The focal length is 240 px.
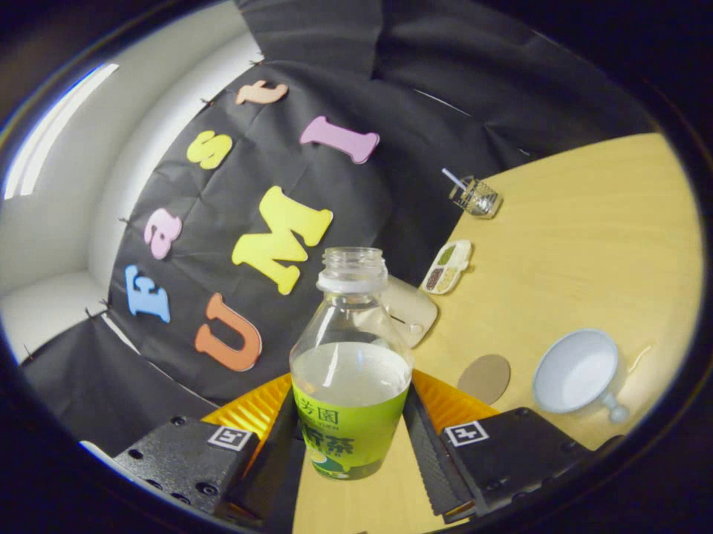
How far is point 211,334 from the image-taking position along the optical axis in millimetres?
778

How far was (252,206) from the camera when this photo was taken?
0.781 meters

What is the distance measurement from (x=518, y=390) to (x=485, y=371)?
0.081 m

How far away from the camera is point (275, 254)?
0.772 m

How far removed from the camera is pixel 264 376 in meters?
0.760

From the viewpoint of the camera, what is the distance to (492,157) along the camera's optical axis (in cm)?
70.9

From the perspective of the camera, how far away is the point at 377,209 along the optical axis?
73.4 centimetres

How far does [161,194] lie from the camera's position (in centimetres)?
79.0

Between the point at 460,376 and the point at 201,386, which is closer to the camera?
the point at 460,376

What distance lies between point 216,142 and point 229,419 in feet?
3.775

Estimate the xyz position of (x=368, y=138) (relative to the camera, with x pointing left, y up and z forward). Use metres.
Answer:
(-0.043, 0.523, 0.730)

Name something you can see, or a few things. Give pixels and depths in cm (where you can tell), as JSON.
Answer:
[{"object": "straw", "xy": [454, 179]}, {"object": "white cup", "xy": [575, 371]}, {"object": "round brown coaster", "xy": [484, 378], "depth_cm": 27.4}, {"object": "clear plastic bottle", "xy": [350, 363]}, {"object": "small divided dish", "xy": [447, 267], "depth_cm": 57.8}, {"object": "wooden table", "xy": [582, 245]}]

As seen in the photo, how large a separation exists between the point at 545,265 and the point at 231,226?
0.919 metres

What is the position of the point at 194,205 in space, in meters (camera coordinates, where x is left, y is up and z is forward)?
(0.664, 0.294, 0.786)

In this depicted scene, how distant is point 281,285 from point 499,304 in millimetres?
646

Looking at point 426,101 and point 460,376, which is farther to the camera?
point 426,101

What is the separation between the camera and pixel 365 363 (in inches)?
3.73
